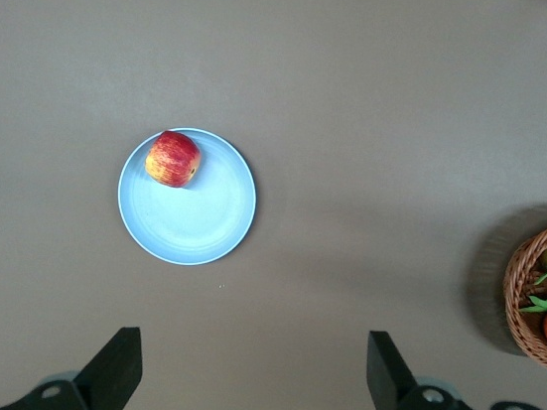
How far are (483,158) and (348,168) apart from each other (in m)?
0.20

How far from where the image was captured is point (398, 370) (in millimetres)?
118

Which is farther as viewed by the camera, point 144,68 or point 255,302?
point 255,302

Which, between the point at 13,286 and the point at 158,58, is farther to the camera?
the point at 13,286

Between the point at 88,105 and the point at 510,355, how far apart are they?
30.18 inches

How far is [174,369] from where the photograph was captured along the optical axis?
62.2 centimetres

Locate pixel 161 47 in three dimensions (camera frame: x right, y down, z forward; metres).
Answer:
(-0.162, -0.228, 0.557)

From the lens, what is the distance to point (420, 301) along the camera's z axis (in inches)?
23.69

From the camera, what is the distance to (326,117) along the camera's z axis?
0.57m

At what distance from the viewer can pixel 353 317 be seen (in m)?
0.61

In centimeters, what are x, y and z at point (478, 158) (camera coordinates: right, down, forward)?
(30.9, -7.0, 57.2)

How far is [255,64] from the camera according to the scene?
559 millimetres

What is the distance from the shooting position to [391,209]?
0.58 m

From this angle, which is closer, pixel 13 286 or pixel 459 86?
pixel 459 86

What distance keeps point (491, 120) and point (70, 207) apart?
64.8 centimetres

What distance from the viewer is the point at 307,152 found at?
57.4 cm

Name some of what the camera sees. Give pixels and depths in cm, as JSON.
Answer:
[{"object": "blue plate", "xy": [192, 218], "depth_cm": 58.2}]

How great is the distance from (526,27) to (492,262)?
0.35 m
